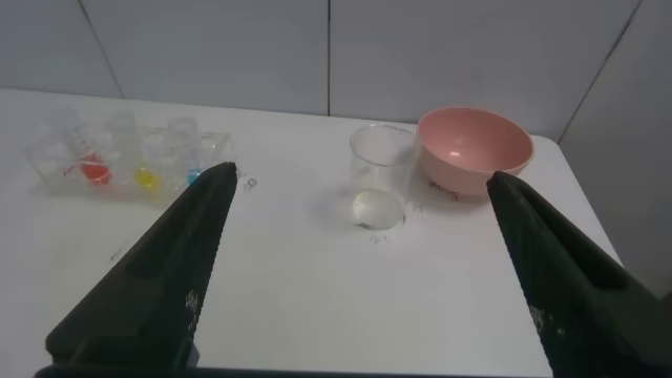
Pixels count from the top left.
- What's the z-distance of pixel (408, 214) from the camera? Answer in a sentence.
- The z-distance from the camera to pixel (408, 214) is 44.4 cm.
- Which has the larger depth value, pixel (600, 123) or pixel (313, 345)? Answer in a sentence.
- As for pixel (600, 123) and pixel (313, 345), the farther away is pixel (600, 123).
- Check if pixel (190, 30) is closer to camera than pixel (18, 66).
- yep
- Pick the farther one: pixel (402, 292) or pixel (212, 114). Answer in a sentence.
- Between pixel (402, 292) and pixel (212, 114), the greater distance from the camera belongs to pixel (212, 114).
